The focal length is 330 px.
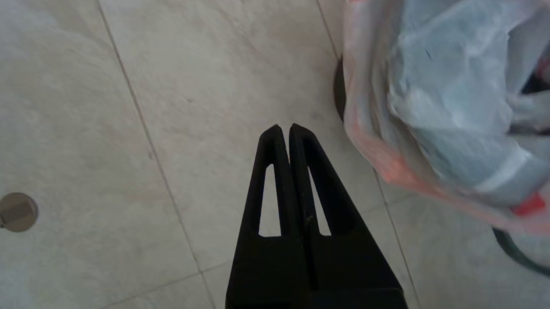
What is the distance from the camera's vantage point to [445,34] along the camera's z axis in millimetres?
222

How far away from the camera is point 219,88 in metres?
0.490

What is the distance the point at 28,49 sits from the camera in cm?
45.2

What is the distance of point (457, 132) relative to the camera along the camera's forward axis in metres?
0.223

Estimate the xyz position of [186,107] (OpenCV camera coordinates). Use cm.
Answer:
(-13.2, -7.1, 48.6)

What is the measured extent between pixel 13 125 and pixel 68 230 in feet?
0.566

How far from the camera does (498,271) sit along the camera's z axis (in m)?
0.555

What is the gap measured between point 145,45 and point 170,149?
15.7 centimetres

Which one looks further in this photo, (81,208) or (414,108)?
(81,208)

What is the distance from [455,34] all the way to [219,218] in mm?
391

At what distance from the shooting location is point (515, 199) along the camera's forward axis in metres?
0.231

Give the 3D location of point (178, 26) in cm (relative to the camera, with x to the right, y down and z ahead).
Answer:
(-14.2, -18.8, 47.7)

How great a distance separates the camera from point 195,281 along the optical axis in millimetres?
508

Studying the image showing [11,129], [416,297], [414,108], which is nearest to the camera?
[414,108]

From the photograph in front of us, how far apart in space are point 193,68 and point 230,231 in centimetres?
25.2

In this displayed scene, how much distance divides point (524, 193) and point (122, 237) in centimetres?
48.6

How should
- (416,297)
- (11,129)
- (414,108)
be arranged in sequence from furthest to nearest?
(416,297)
(11,129)
(414,108)

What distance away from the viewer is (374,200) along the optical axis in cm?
52.5

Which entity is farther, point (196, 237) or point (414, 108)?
point (196, 237)

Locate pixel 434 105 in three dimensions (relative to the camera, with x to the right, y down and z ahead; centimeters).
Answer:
(10.4, -3.2, 22.1)

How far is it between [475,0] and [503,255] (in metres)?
0.489

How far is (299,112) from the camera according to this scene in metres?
0.505
